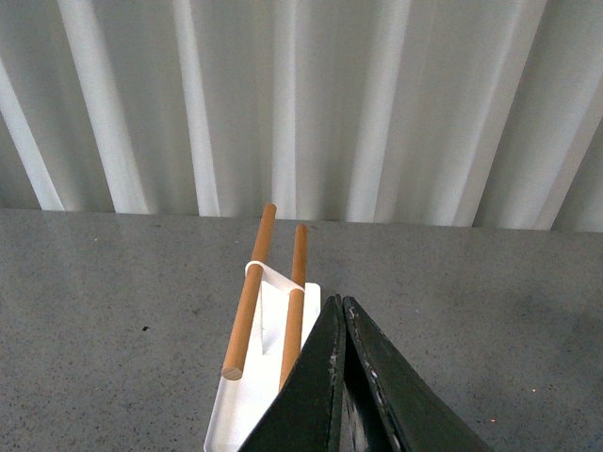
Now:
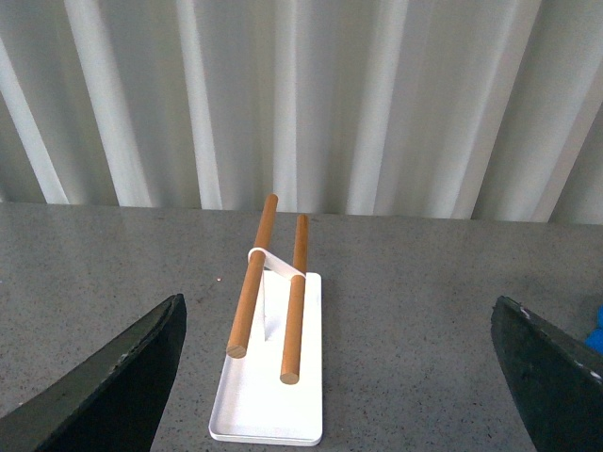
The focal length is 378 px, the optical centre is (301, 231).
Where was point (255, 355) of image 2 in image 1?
[253, 370]
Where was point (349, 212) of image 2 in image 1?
[349, 219]
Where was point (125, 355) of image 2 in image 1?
on the gripper
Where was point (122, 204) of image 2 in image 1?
[118, 211]
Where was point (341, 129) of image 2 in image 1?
[341, 135]
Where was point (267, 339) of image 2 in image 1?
[264, 353]
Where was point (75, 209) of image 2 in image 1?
[70, 216]
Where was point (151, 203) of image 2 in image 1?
[147, 210]
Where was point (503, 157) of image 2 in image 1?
[505, 164]
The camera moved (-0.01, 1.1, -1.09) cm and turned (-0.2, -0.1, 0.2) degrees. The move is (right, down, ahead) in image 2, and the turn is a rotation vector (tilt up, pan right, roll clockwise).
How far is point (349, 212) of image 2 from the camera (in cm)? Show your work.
Match in image 1: (349, 219)
Lens distortion: small
Corrected for the turn = (349, 219) rotated by (0.2, 0.1, -0.2) degrees = (350, 218)
Disparity in y = 218 - 212 = 6 px, too small to triangulate
Depth ≈ 71.5 cm
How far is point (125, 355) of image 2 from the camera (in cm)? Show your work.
Match in image 1: it moves with the camera, so can't triangulate
Depth ≈ 7.3 cm
